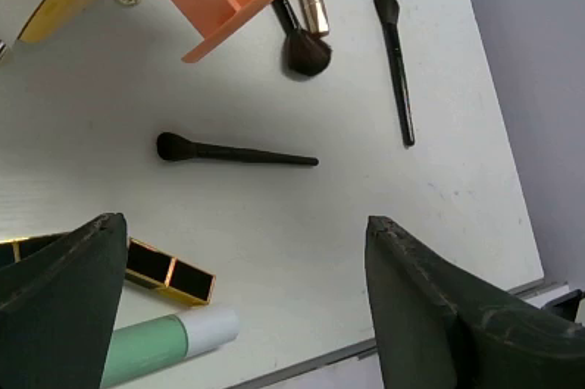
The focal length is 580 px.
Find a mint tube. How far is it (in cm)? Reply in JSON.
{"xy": [158, 339], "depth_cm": 37.3}
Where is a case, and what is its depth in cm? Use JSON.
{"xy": [169, 267], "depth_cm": 39.8}
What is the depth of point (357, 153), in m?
0.601
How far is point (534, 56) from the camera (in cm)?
86.3
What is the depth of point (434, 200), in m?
0.672
